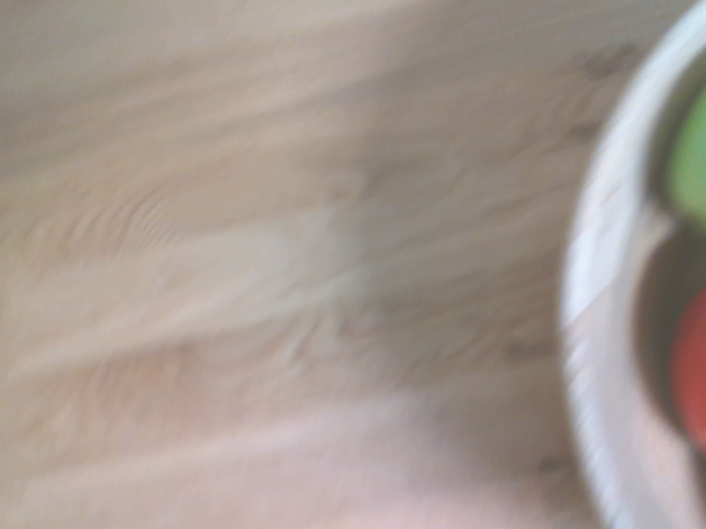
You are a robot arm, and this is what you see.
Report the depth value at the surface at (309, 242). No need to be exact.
around 35 cm
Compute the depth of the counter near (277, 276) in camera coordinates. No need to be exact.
around 35 cm
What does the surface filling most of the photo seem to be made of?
Wood, or something wood-patterned.
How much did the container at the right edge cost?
Can't tell from the photo.
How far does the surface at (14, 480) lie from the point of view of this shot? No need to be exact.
around 34 cm
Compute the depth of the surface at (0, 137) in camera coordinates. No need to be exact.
around 37 cm
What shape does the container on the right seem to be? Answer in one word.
Round
